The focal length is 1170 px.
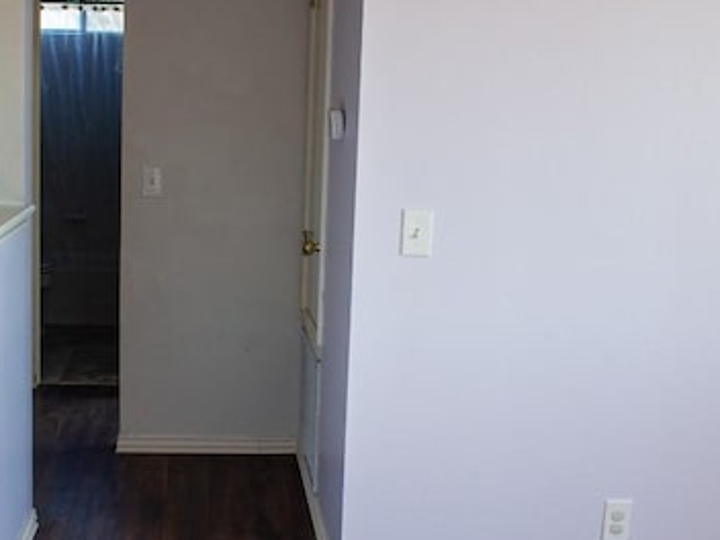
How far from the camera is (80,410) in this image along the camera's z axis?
4960mm

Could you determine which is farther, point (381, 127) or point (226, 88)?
point (226, 88)

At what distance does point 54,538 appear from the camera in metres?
3.52

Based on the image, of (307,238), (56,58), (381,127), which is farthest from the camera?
(56,58)

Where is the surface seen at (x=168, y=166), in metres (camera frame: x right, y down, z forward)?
(-0.70, -0.38, 4.26)

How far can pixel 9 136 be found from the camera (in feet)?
10.9

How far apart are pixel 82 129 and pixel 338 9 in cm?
337

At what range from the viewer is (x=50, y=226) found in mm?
6569

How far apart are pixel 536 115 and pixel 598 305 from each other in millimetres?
516

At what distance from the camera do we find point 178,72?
421cm

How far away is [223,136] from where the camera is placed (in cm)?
426

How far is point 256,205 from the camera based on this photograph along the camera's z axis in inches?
170

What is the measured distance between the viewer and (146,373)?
14.4 ft

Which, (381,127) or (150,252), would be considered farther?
(150,252)

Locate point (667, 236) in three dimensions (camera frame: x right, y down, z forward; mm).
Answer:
(785, -86, 3049)

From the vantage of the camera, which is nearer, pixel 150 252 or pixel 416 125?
pixel 416 125

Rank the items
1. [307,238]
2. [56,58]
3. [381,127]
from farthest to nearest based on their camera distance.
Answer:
1. [56,58]
2. [307,238]
3. [381,127]

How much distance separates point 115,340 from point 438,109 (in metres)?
3.83

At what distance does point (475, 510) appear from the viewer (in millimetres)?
3120

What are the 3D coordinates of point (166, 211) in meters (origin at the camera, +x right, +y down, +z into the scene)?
(-0.71, -0.21, 4.29)

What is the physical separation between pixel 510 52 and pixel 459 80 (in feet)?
0.47

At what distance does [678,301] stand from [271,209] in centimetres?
172

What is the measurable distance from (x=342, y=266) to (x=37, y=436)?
6.47 ft
